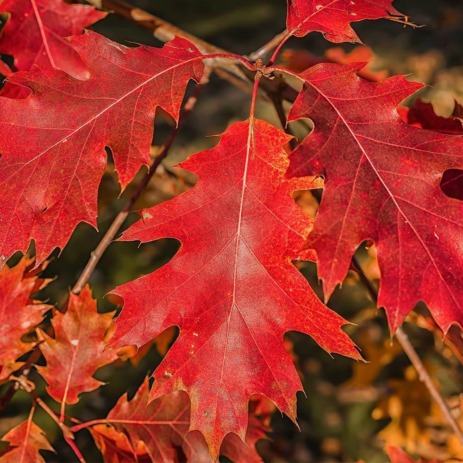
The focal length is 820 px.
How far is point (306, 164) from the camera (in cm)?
32.8
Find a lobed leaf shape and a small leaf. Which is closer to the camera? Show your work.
Lobed leaf shape: at (231, 284), depth ≈ 35.2 cm
Small leaf: at (75, 348), depth ≈ 41.5 cm
Compare the depths: 35.2 < 41.5
Closer to the camera: lobed leaf shape
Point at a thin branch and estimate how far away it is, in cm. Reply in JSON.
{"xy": [139, 189], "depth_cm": 40.3}
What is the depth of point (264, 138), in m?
0.35
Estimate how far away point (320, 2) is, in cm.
36.4
